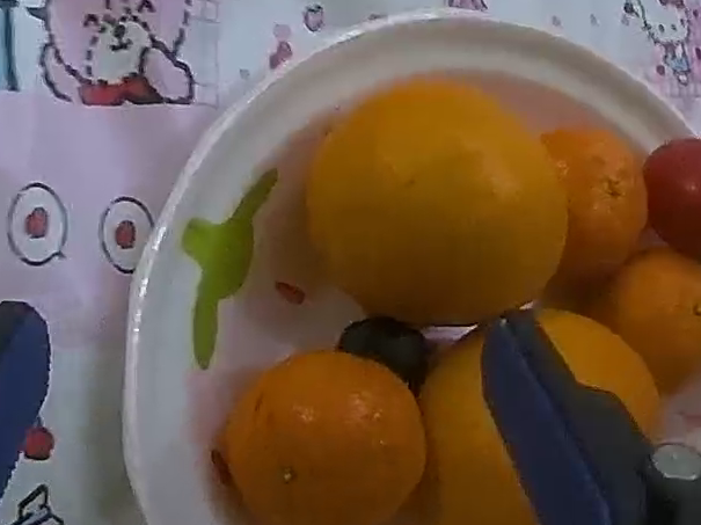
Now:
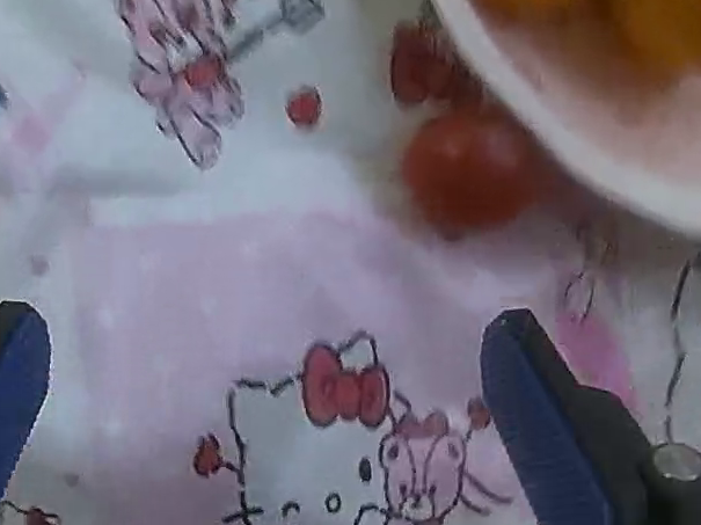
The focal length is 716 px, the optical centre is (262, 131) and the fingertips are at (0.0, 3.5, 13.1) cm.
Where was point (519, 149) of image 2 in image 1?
out of view
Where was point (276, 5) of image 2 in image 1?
[14, 515]
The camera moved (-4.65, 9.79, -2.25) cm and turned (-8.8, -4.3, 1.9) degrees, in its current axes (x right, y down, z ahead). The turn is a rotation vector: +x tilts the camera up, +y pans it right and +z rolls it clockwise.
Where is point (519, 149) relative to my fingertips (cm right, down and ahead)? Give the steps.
In image 1: out of view, so can't triangulate
Depth by eye ≈ 16.2 cm
Right of the camera ≈ 6.1 cm
Down from the camera ≈ 0.4 cm
Offset = (right, down, depth) - fingertips = (6.1, 0.4, 16.2) - (0.0, 3.5, 13.1) = (6.1, -3.1, 3.1) cm
Is that point where the fingertips would close? no
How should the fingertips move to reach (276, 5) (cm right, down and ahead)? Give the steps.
In image 1: (14, 515)
Lens distortion: too large to triangulate
Depth by eye ≈ 17.7 cm
Right of the camera = (x - centre x) * depth / focal length = (276 - 262) * 17.7 / 716 = 0.3 cm
Down from the camera = (y - centre y) * depth / focal length = (5 - 131) * 17.7 / 716 = -3.1 cm
Offset = (right, down, depth) - fingertips = (0.3, -3.1, 17.7) - (0.0, 3.5, 13.1) = (0.3, -6.6, 4.6) cm
Is that point where the fingertips would close? no
